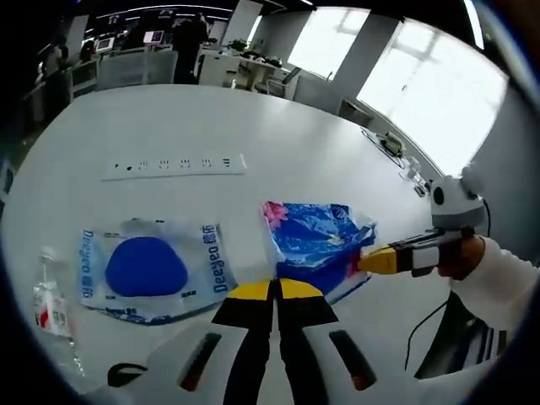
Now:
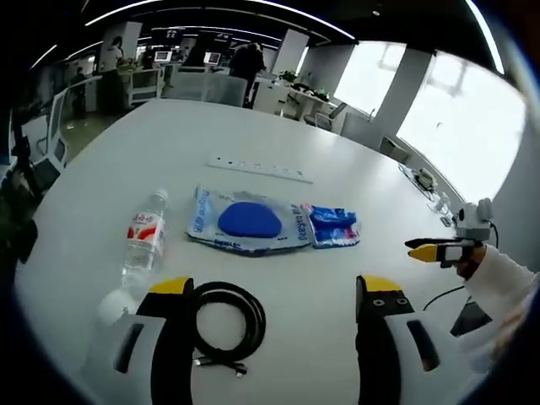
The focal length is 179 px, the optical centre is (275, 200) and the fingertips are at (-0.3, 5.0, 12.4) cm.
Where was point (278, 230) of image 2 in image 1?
[183, 280]
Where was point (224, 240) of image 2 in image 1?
[115, 308]
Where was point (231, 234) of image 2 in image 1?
[124, 295]
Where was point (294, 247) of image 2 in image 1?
[209, 306]
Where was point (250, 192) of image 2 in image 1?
[142, 219]
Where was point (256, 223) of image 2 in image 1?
[151, 271]
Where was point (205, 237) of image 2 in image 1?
[95, 305]
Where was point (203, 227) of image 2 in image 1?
[93, 289]
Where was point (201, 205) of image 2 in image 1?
[83, 258]
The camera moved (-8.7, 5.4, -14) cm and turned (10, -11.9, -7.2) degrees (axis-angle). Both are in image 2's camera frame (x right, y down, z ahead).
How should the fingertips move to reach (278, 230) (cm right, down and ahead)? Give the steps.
In image 1: (183, 280)
Lens distortion: too large to triangulate
Depth ≈ 30.7 cm
Right of the camera = (x - centre x) × depth / focal length = (278 - 275) × 30.7 / 179 = 0.5 cm
Down from the camera = (y - centre y) × depth / focal length = (230 - 200) × 30.7 / 179 = 5.1 cm
From the fingertips = (right, down, depth) - fingertips = (0.5, 5.1, 30.7) - (-0.3, 5.0, 12.4) = (0.8, 0.1, 18.3) cm
Between the fingers? no
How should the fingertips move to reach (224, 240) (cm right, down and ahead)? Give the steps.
In image 1: (115, 308)
Lens distortion: too large to triangulate
Depth ≈ 26.3 cm
Right of the camera ≈ -7.9 cm
Down from the camera ≈ 6.2 cm
From the fingertips = (right, down, depth) - fingertips = (-7.9, 6.2, 26.3) - (-0.3, 5.0, 12.4) = (-7.6, 1.2, 13.9) cm
Between the fingers? no
